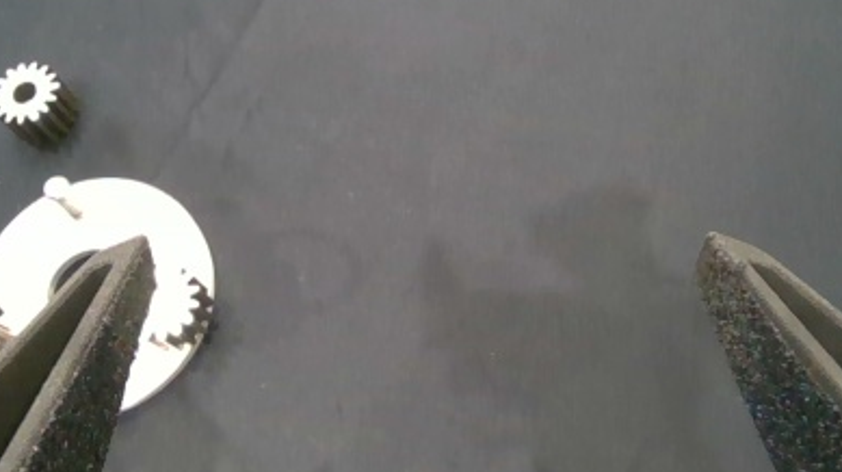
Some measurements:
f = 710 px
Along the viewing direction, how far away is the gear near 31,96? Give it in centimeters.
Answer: Somewhere near 43.2 centimeters.
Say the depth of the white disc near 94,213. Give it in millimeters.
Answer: It's roughly 406 millimeters from the lens.
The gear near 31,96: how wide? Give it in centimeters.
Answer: Somewhere near 5.1 centimeters.
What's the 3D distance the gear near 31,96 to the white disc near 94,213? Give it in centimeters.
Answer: It's about 9.3 centimeters.
